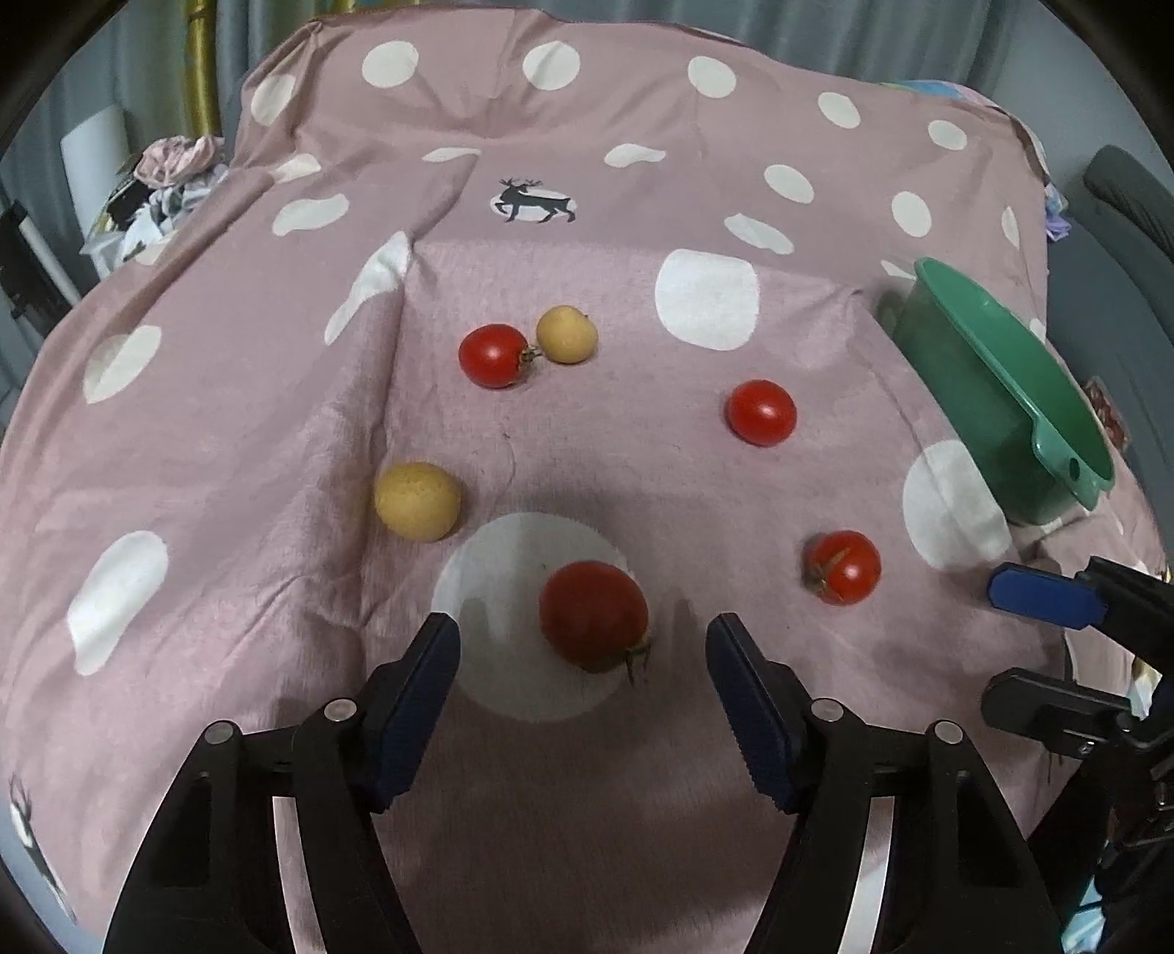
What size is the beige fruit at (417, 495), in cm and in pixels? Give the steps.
True size ≈ 2.4 cm
Endpoints: (412, 540), (422, 463)
Apparent size = √((422 - 412)² + (540 - 463)²) = 78 px
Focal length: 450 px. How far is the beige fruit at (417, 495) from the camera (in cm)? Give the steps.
Distance from the camera = focal length · true size / apparent size = 450 · 2.4 / 78 = 13.8 cm
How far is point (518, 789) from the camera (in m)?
0.107
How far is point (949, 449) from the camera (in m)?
0.173
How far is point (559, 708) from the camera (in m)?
0.122
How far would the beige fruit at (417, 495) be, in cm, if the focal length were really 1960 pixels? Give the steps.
Distance from the camera = focal length · true size / apparent size = 1960 · 2.4 / 78 = 60.3 cm
